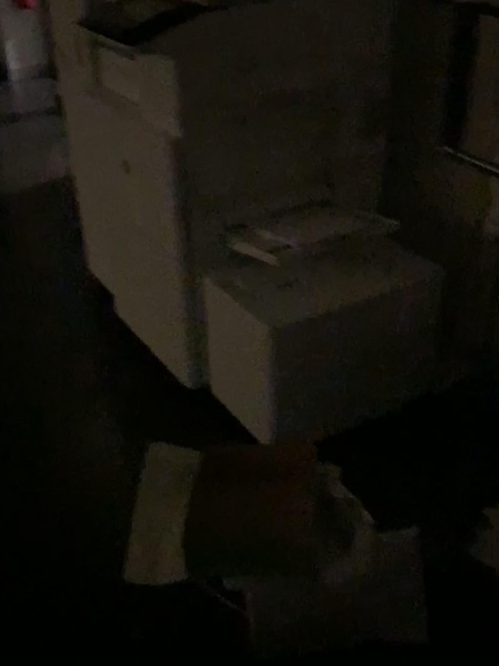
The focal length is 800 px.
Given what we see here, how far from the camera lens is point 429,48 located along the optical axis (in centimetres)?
213

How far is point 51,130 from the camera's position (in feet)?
15.1

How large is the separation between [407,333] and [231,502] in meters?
0.82

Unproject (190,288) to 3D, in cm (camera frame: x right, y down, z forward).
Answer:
(-15, -11, 209)

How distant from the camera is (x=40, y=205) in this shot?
11.9ft

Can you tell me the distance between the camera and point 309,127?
2.05m

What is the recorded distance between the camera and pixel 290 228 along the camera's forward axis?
2.05 m

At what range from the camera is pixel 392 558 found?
66.0 inches

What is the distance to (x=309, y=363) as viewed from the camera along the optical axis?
191 cm

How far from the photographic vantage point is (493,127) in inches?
77.5

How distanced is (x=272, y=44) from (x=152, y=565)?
1.26 meters

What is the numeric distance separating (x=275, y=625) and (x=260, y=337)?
0.73m

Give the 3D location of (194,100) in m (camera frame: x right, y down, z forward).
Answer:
(-0.13, -0.55, 1.93)

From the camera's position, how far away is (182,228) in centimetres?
207

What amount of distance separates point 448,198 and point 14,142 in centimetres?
299

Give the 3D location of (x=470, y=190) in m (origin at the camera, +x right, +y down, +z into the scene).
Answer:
(0.60, -0.38, 2.19)
